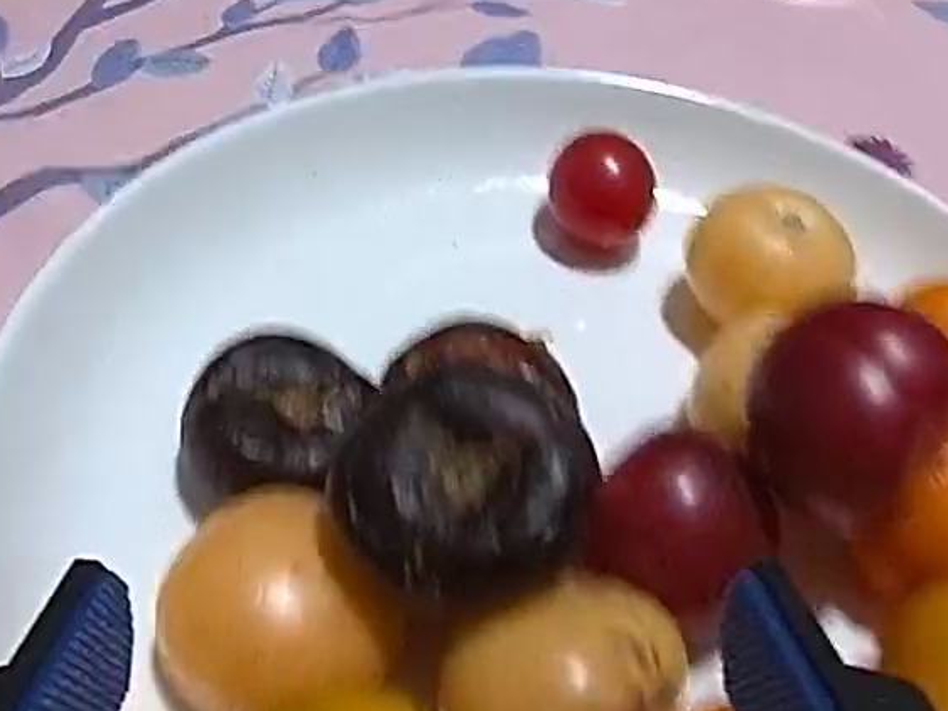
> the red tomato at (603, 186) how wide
2.8 cm
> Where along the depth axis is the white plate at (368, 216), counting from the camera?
26.8 cm
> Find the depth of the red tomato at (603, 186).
25.9 cm
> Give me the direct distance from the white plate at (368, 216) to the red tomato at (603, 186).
6.1 cm
